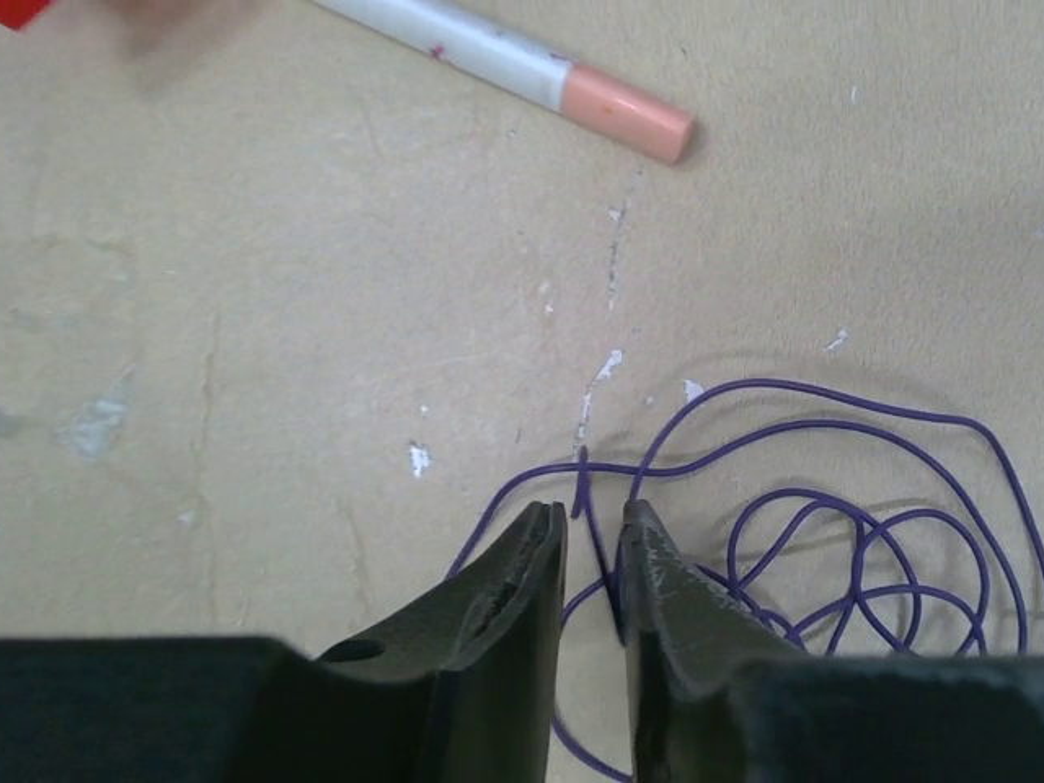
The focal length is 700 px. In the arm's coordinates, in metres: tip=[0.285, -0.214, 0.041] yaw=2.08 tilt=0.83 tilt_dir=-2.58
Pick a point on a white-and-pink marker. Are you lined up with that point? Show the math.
White-and-pink marker: at (610, 97)
Going straight down, the gripper lands at: (603, 497)
Gap right in the picture ≈ 0.002 m
Gap up in the picture ≈ 0.094 m
Picture right, in the arm's axes = (cos(yaw), sin(yaw)) = (cos(2.08), sin(2.08)) = (-0.487, 0.873)
Picture up, in the arm's axes = (-sin(yaw), cos(yaw)) = (-0.873, -0.487)
Move = gap right * picture right + gap up * picture up = 0.002 * (-0.487, 0.873) + 0.094 * (-0.873, -0.487) = (-0.083, -0.044) m
Target = tip + move = (0.285, -0.214) + (-0.083, -0.044) = (0.202, -0.258) m
Length of the move = sqrt((-0.083)^2 + (-0.044)^2) = 0.094 m
Lined up (within 0.02 m)? 0.094 >= 0.02, so no
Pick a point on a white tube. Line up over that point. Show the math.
White tube: at (504, 66)
Going straight down, the gripper lands at: (603, 497)
Gap right in the picture ≈ -0.023 m
Gap up in the picture ≈ 0.103 m
Picture right, in the arm's axes = (cos(yaw), sin(yaw)) = (cos(2.08), sin(2.08)) = (-0.487, 0.873)
Picture up, in the arm's axes = (-sin(yaw), cos(yaw)) = (-0.873, -0.487)
Move = gap right * picture right + gap up * picture up = -0.023 * (-0.487, 0.873) + 0.103 * (-0.873, -0.487) = (-0.079, -0.070) m
Target = tip + move = (0.285, -0.214) + (-0.079, -0.070) = (0.206, -0.284) m
Length of the move = sqrt((-0.079)^2 + (-0.070)^2) = 0.106 m
Lined up before moving (within 0.02 m)? 0.106 >= 0.02, so no
